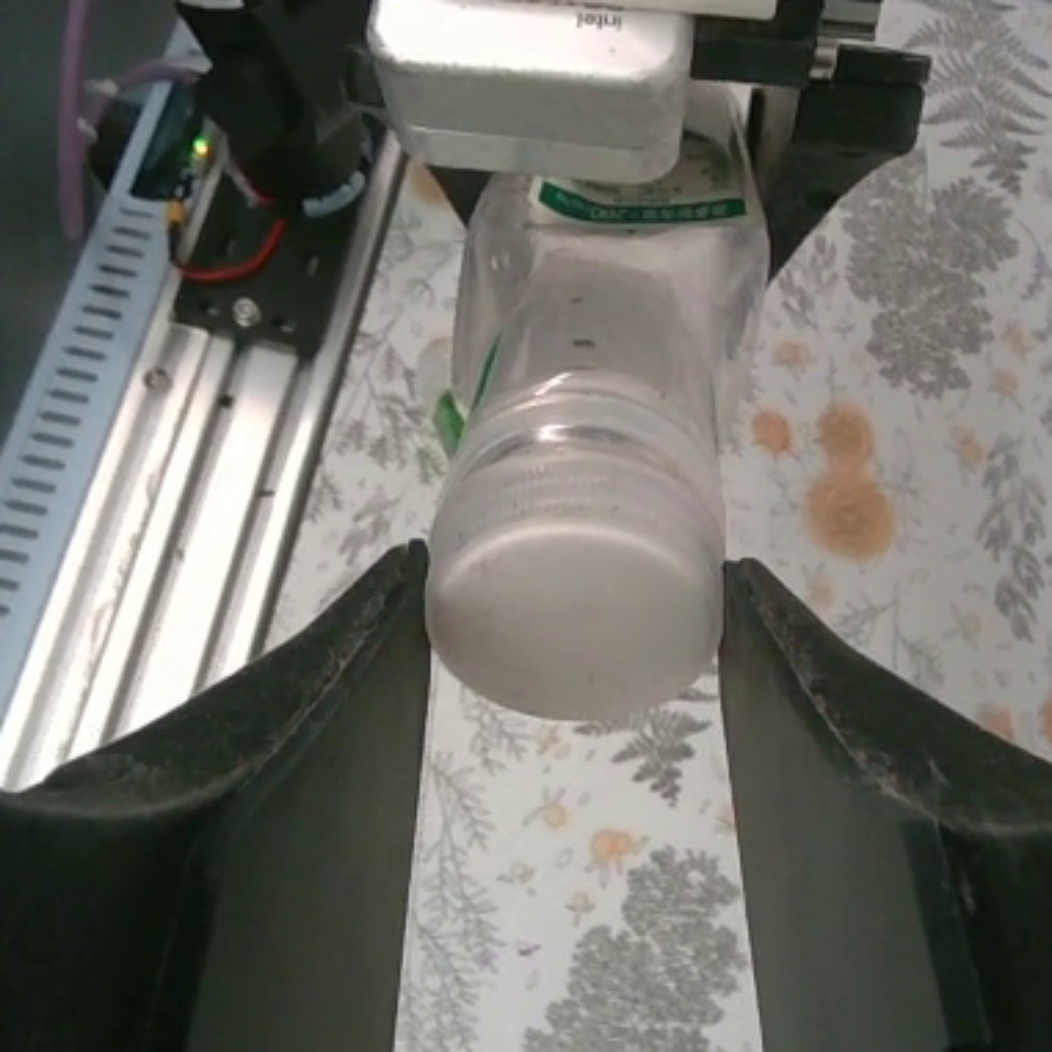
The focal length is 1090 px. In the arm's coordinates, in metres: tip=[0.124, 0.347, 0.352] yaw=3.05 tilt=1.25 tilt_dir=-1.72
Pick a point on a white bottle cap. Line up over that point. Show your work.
White bottle cap: at (572, 595)
Spot straight below the gripper: (578, 579)
Offset right in the image ≈ -0.003 m
Offset up in the image ≈ -0.005 m
Image right, in the arm's axes = (cos(yaw), sin(yaw)) = (cos(3.05), sin(3.05)) = (-0.996, 0.091)
Image up, in the arm's axes = (-sin(yaw), cos(yaw)) = (-0.091, -0.996)
Move = offset right · image right + offset up · image up = -0.003 · (-0.996, 0.091) + (-0.005) · (-0.091, -0.996) = (0.003, 0.005) m
New position = tip + move = (0.124, 0.347) + (0.003, 0.005) = (0.127, 0.352) m
Distance to move = √(0.003² + 0.005²) = 0.006 m
Lined up before the move (within 0.02 m)? 0.006 < 0.02, so yes
